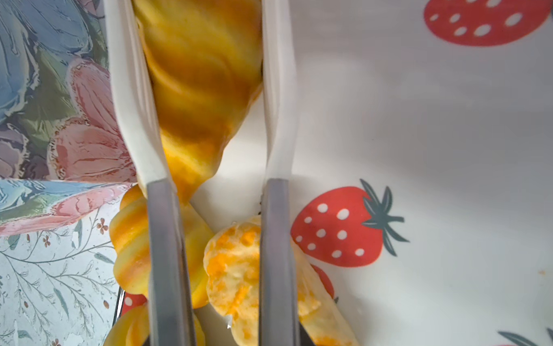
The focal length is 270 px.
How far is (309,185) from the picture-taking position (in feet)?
0.60

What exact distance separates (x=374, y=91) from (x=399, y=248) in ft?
0.29

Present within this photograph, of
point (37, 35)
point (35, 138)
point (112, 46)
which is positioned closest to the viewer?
point (112, 46)

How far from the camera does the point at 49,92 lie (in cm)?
15.7

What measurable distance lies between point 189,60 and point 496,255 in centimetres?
17.5

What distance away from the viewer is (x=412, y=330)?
0.17m

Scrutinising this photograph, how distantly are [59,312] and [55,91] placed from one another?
22.0cm

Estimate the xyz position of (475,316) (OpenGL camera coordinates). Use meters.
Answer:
(0.101, -0.071, -0.161)

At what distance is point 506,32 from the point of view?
0.528 ft

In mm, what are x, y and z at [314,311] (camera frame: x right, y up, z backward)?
(19, -68, -148)

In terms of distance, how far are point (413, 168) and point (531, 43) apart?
75 mm

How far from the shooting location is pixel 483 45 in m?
0.16

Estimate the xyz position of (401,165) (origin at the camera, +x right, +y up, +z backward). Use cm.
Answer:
(6.9, 0.4, -17.1)

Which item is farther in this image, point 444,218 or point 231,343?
point 231,343

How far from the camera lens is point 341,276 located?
0.18 meters

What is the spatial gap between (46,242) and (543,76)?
40.3cm

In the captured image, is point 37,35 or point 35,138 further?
point 37,35

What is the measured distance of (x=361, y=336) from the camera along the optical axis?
175mm

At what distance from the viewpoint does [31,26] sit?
0.16 m

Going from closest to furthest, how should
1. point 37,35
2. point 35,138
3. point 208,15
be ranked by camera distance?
point 208,15 → point 35,138 → point 37,35

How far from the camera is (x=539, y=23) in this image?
0.16 meters

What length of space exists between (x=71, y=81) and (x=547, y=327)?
12.12 inches

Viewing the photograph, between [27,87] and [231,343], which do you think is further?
[231,343]
